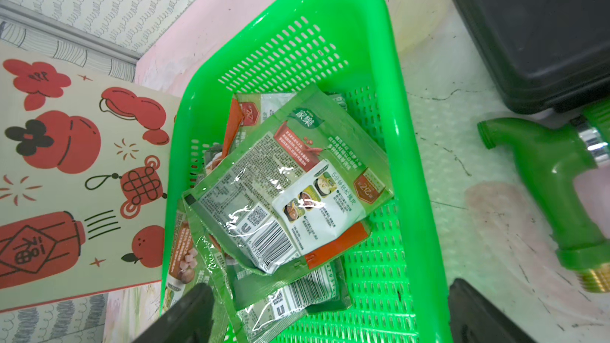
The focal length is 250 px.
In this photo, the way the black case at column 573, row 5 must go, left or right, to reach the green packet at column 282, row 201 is left.
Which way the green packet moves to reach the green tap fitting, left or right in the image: right.
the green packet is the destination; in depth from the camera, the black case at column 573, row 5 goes farther
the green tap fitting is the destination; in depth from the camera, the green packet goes closer
